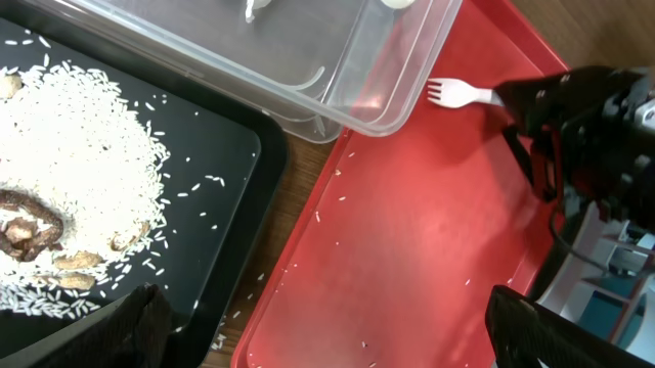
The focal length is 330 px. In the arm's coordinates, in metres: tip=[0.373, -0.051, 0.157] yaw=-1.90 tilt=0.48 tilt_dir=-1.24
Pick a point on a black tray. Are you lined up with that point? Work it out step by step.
Black tray: at (230, 139)
Where the gripper would land: (240, 193)
Gap right in the picture ≈ -0.005 m
Gap up in the picture ≈ 0.040 m
Picture right, in the arm's axes = (cos(yaw), sin(yaw)) = (cos(-1.90), sin(-1.90)) = (-0.323, -0.946)
Picture up, in the arm's axes = (-sin(yaw), cos(yaw)) = (0.946, -0.323)
Move = gap right * picture right + gap up * picture up = -0.005 * (-0.323, -0.946) + 0.040 * (0.946, -0.323) = (0.039, -0.008) m
Target = tip + move = (0.373, -0.051) + (0.039, -0.008) = (0.412, -0.059) m
Length of the move = sqrt(0.039^2 + (-0.008)^2) = 0.040 m
Lined up (within 0.02 m)? 0.040 >= 0.02, so no
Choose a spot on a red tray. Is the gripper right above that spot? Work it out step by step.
Red tray: at (433, 234)
Where the gripper would land: (240, 193)
Gap right in the picture ≈ 0.184 m
Gap up in the picture ≈ -0.053 m
Picture right, in the arm's axes = (cos(yaw), sin(yaw)) = (cos(-1.90), sin(-1.90)) = (-0.323, -0.946)
Picture up, in the arm's axes = (-sin(yaw), cos(yaw)) = (0.946, -0.323)
Move = gap right * picture right + gap up * picture up = 0.184 * (-0.323, -0.946) + (-0.053) * (0.946, -0.323) = (-0.110, -0.157) m
Target = tip + move = (0.373, -0.051) + (-0.110, -0.157) = (0.263, -0.208) m
Length of the move = sqrt((-0.110)^2 + (-0.157)^2) = 0.192 m
Lined up (within 0.02 m)? 0.192 >= 0.02, so no
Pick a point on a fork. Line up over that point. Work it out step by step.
Fork: at (453, 93)
Where the gripper would land: (240, 193)
Gap right in the picture ≈ 0.192 m
Gap up in the picture ≈ 0.081 m
Picture right, in the arm's axes = (cos(yaw), sin(yaw)) = (cos(-1.90), sin(-1.90)) = (-0.323, -0.946)
Picture up, in the arm's axes = (-sin(yaw), cos(yaw)) = (0.946, -0.323)
Move = gap right * picture right + gap up * picture up = 0.192 * (-0.323, -0.946) + 0.081 * (0.946, -0.323) = (0.015, -0.208) m
Target = tip + move = (0.373, -0.051) + (0.015, -0.208) = (0.388, -0.259) m
Length of the move = sqrt(0.015^2 + (-0.208)^2) = 0.209 m
Lined up before moving (within 0.02 m)? 0.209 >= 0.02, so no
